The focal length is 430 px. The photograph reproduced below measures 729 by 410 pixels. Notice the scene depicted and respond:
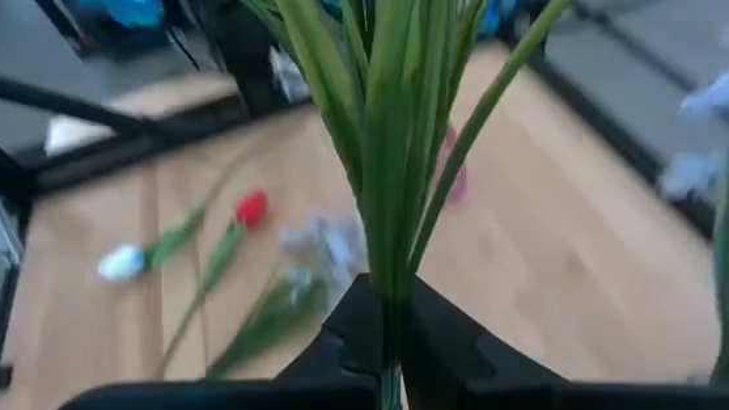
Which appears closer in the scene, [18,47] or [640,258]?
[640,258]

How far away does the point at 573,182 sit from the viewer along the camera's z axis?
472mm

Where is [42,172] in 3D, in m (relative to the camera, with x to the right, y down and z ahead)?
(-0.468, -0.048, 0.596)

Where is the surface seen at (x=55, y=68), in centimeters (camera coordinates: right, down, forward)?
(-184.5, -81.2, 246.4)

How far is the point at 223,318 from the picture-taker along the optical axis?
0.431m

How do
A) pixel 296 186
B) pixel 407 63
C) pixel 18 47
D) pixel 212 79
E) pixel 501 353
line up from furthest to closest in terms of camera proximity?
pixel 18 47, pixel 212 79, pixel 296 186, pixel 407 63, pixel 501 353

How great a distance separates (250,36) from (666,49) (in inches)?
79.91

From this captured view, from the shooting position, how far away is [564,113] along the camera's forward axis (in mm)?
540

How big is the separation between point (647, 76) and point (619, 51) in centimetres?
19.4

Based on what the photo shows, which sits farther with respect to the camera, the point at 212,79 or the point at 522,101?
the point at 212,79

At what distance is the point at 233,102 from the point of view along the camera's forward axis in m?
0.623

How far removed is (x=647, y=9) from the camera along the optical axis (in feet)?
6.756

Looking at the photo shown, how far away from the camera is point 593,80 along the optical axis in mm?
1808

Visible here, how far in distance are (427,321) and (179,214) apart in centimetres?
51.7

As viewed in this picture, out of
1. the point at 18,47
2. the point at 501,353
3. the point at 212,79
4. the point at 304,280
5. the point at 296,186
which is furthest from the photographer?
the point at 18,47

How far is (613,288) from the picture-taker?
0.392 meters

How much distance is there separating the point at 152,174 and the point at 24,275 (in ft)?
0.644

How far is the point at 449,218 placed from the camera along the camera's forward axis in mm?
467

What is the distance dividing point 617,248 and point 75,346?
56.8cm

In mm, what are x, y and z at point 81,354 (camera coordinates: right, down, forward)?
(-298, 157, 428)

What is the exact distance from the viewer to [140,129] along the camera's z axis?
56.7 centimetres
